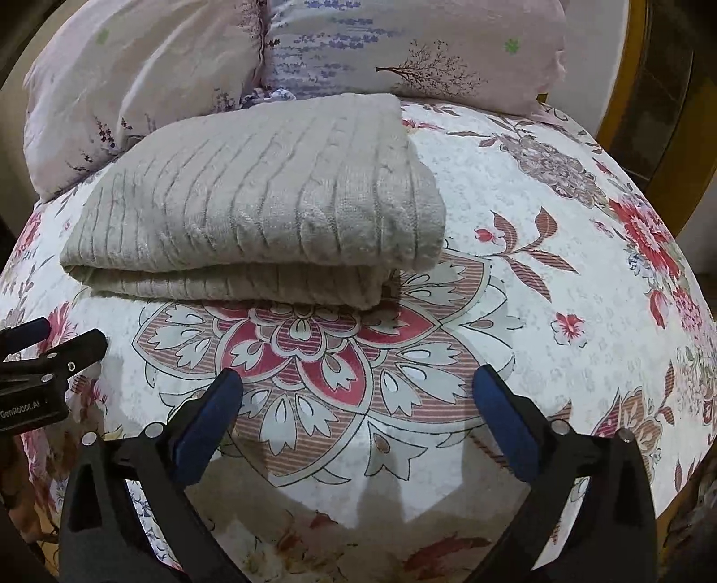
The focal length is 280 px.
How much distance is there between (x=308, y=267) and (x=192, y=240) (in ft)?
0.165

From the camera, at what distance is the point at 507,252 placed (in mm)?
144

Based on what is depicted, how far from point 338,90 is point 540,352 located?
12.35 inches

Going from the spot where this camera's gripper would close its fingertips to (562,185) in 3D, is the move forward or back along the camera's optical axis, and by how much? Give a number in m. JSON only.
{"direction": "forward", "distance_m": 0.061}

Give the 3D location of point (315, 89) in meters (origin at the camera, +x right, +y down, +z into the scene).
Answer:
(-0.050, -0.230, 0.249)

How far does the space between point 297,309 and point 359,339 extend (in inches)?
1.26

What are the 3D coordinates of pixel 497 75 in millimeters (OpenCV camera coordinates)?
(172, -271, 232)

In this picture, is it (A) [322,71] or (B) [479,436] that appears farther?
(A) [322,71]

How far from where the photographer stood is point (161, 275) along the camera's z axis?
0.120 meters

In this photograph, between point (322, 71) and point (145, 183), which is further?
point (322, 71)

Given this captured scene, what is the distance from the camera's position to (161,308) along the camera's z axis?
0.405 feet

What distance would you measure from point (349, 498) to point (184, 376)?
0.090m

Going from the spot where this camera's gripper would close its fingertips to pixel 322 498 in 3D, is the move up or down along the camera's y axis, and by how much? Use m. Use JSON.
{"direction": "down", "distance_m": 0.041}

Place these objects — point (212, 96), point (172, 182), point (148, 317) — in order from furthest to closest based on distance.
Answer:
point (212, 96), point (148, 317), point (172, 182)

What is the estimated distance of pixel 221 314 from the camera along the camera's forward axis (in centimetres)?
12.3

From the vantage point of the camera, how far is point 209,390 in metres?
0.086

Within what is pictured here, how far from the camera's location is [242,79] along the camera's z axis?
0.228 m

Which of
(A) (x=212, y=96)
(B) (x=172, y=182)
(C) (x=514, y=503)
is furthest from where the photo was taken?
(A) (x=212, y=96)

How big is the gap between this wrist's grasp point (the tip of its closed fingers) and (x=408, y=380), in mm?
29

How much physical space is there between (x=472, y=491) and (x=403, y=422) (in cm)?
4.3

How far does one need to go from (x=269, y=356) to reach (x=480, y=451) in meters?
0.098

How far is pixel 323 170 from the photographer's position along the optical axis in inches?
3.66

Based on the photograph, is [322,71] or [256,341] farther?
[322,71]

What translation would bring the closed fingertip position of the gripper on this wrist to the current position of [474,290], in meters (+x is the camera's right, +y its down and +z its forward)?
(0.056, -0.037, 0.001)

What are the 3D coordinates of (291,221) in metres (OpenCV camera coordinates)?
(-0.023, -0.023, 0.087)

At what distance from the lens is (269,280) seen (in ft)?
0.367

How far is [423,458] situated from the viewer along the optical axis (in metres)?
0.091
